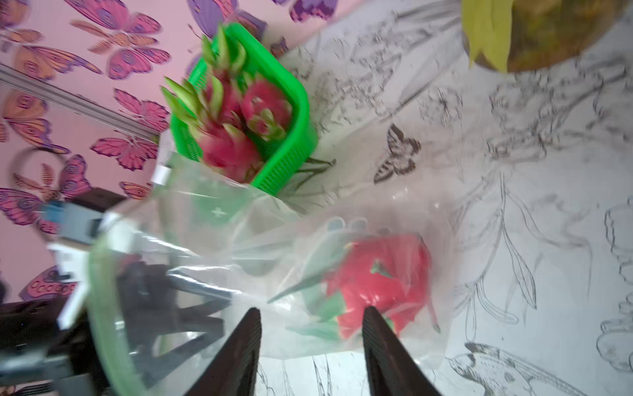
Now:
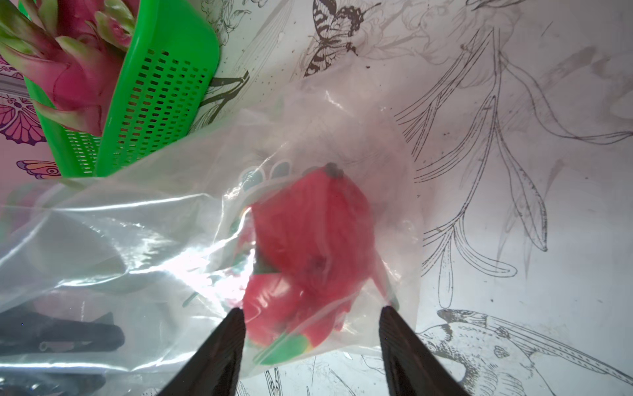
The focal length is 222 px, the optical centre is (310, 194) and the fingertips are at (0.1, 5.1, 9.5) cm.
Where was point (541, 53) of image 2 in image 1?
[528, 191]
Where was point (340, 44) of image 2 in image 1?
[404, 158]
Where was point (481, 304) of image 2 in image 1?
[495, 341]
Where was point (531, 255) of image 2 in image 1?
[527, 310]
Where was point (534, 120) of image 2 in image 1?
[525, 227]
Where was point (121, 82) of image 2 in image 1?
[272, 161]
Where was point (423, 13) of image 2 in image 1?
[459, 154]
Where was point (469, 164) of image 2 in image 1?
[486, 246]
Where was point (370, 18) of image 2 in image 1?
[425, 148]
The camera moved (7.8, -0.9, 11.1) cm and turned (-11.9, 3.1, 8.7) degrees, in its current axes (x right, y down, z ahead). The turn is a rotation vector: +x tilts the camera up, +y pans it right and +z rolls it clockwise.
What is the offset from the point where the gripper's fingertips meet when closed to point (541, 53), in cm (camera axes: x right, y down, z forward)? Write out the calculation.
Match in image 1: (528, 191)
Lens distortion: small, but non-square pixels can throw off triangulation
Depth ≈ 13.4 cm
Right of the camera ≈ 14.0 cm
Down from the camera ≈ -7.9 cm
Offset = (right, down, depth) - fingertips = (14.0, -7.9, 13.4) - (0.1, 5.1, 9.5) = (13.9, -13.0, 3.9) cm
Would the fingertips close on that exact spot? no
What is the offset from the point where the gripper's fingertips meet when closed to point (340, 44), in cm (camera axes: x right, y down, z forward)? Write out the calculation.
Match in image 1: (404, 158)
Lens distortion: small, but non-square pixels can throw off triangulation
Depth ≈ 19.6 cm
Right of the camera ≈ 2.6 cm
Down from the camera ≈ -12.4 cm
Offset = (right, down, depth) - fingertips = (2.6, -12.4, 19.6) - (0.1, 5.1, 9.5) = (2.5, -17.5, 10.1) cm
Would the fingertips close on that exact spot? no
